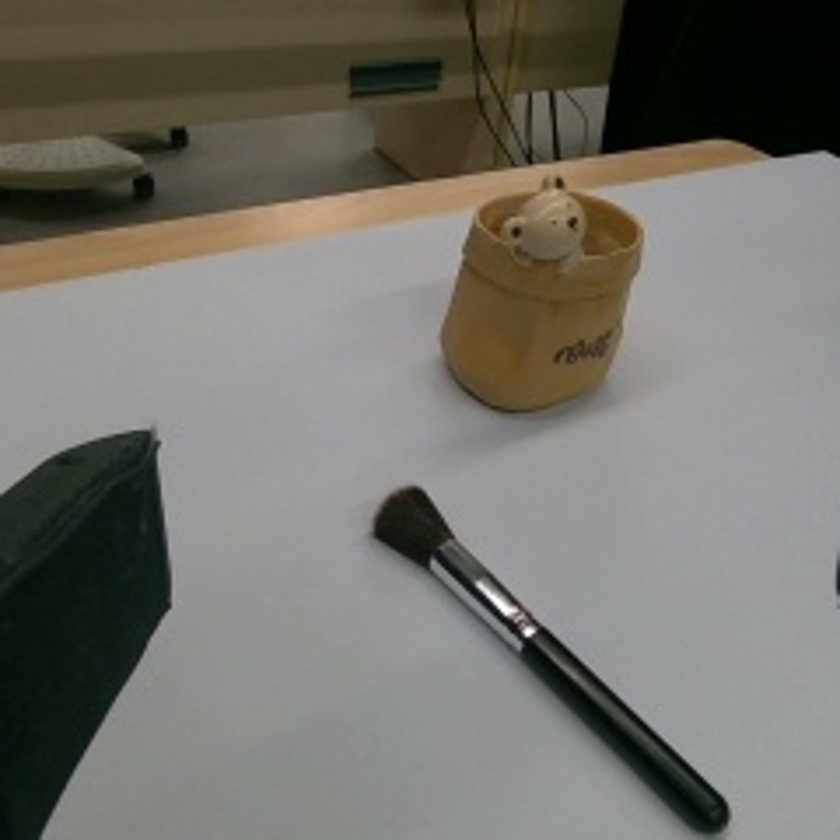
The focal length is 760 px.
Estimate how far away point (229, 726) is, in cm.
22.5
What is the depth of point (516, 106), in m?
1.77
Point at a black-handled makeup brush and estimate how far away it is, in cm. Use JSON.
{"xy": [411, 526], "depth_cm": 27.5}
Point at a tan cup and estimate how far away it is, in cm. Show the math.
Position in the image: (533, 323)
Opposite edges: (459, 279), (621, 323)
Span in pixels = √((621 - 459)² + (323 - 279)²) = 168 px
True span ≈ 7.5 cm
Distance from the camera = focal length · true span / span in pixels = 760 · 7.5 / 168 = 33.9 cm
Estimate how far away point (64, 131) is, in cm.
133.7
